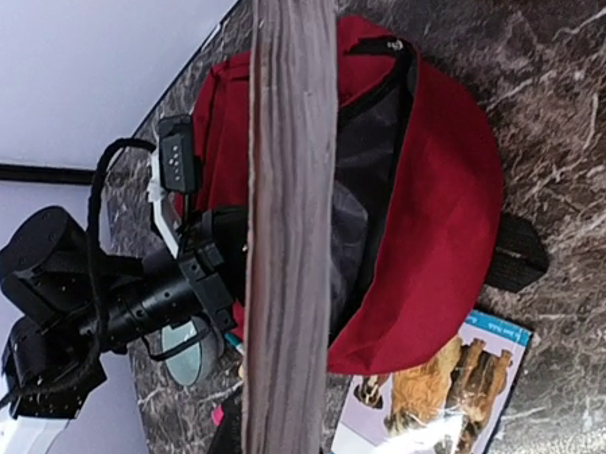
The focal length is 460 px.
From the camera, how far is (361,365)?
366mm

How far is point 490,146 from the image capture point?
337 millimetres

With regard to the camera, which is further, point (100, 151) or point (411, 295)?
point (100, 151)

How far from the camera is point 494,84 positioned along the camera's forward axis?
348 millimetres

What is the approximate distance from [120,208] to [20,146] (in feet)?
0.85

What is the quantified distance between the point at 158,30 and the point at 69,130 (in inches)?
12.69

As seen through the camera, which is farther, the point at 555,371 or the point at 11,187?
the point at 11,187

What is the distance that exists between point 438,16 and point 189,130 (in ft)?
0.83

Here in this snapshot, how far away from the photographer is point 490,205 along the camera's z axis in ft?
1.05

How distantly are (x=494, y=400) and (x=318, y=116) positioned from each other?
34.0 centimetres

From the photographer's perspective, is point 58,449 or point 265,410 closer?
point 265,410

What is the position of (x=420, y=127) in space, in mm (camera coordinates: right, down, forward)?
(79, -65, 296)

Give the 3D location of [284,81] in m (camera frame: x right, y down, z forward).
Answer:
(-0.003, -0.024, 0.074)

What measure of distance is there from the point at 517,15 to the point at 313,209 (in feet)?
1.15

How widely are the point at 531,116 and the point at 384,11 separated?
191 mm

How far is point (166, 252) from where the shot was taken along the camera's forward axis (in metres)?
0.32

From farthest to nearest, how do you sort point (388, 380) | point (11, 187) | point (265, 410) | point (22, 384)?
point (11, 187), point (388, 380), point (22, 384), point (265, 410)

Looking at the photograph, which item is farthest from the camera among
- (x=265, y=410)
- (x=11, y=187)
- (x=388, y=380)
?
(x=11, y=187)

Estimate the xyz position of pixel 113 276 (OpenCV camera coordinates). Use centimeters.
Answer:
(-13.5, 3.7, 31.1)

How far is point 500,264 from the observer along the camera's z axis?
348 mm

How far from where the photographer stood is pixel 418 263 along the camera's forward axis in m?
0.32

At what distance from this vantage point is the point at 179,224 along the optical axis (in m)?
0.32

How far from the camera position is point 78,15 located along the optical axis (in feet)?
1.89
